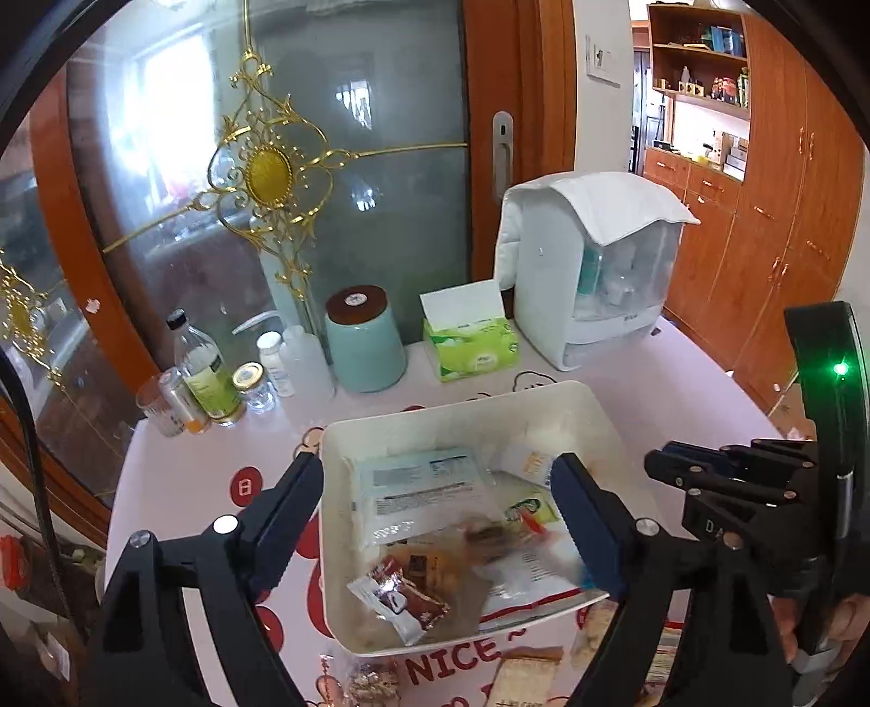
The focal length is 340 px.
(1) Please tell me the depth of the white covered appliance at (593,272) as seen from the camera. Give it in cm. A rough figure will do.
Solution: About 40 cm.
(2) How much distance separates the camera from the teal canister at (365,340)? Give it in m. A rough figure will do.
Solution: About 0.44 m.
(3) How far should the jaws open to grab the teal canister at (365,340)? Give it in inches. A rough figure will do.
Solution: About 4 in.
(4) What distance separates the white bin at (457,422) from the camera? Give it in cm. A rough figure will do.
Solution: About 38 cm.
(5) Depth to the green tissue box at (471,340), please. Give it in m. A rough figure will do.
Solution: About 0.48 m.
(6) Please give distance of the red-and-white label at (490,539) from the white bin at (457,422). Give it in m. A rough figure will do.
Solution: About 0.14 m.
